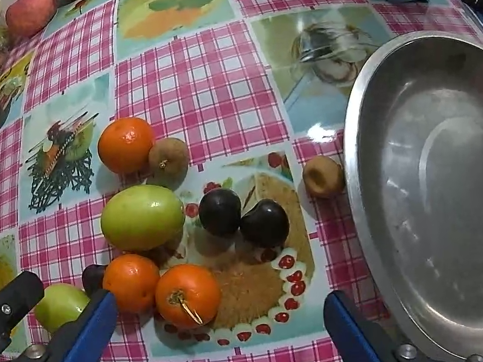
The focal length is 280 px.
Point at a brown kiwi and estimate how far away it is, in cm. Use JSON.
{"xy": [168, 157], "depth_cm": 16.6}
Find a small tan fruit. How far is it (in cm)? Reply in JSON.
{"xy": [321, 175], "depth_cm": 14.5}
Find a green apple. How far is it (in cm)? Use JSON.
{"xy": [141, 217], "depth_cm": 15.1}
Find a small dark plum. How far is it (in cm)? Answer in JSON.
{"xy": [93, 277], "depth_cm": 16.8}
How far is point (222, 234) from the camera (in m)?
0.161
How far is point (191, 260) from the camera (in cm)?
17.6
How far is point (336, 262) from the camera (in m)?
0.156
